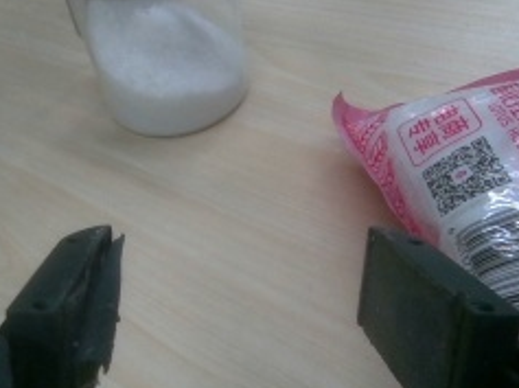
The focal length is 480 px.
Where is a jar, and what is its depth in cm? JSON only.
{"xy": [154, 12], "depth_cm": 19.3}
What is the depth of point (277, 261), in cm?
18.7
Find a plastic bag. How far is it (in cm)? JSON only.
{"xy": [513, 163], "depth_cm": 13.5}
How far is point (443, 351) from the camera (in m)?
0.07
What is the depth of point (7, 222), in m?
0.23
